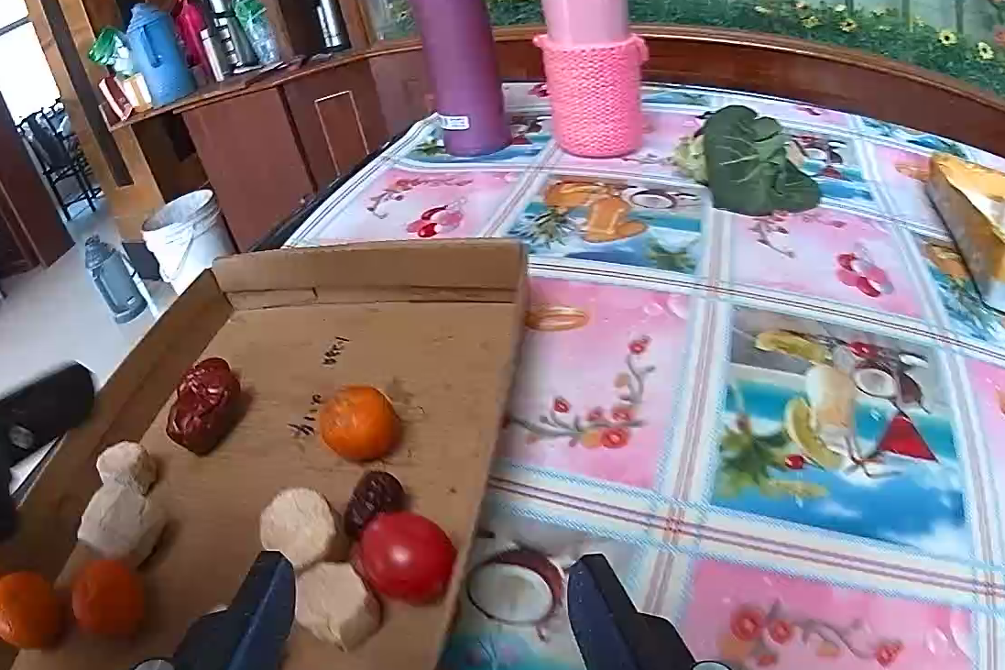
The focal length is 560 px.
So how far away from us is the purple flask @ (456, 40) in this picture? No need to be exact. roughly 39 centimeters
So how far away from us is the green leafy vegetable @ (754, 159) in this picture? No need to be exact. roughly 31 centimeters
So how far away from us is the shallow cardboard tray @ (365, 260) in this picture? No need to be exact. roughly 30 centimeters
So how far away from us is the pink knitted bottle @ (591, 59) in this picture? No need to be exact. roughly 35 centimeters
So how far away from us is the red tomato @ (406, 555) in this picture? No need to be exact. roughly 17 centimeters
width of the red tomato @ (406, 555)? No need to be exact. roughly 3 centimeters
